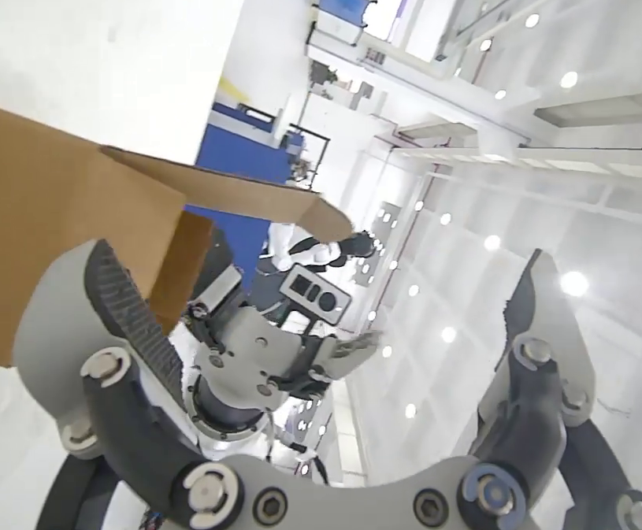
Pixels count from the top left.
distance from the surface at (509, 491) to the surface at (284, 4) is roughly 16.1 ft
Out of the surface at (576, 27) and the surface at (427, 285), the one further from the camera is the surface at (427, 285).
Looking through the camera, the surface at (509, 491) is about 0.2 ft away.
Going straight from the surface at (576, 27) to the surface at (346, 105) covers 13.4 ft.
